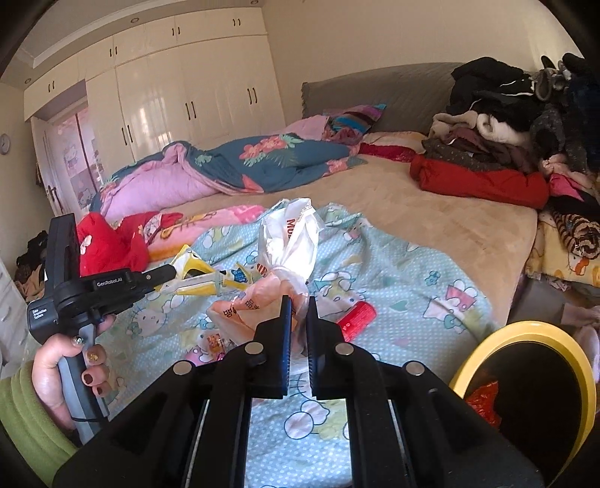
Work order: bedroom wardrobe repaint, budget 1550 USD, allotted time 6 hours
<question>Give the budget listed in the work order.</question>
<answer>1550 USD</answer>
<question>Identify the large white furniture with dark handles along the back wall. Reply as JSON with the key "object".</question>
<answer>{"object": "wardrobe"}</answer>
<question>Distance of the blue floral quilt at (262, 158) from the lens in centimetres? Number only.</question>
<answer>93.4</answer>
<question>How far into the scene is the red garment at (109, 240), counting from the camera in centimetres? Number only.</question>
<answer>51.0</answer>
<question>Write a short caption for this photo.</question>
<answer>Gripper over a cluttered bed</answer>
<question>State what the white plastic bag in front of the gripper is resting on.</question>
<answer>The plastic bag is resting on the light blue cartoon-print sheet.</answer>
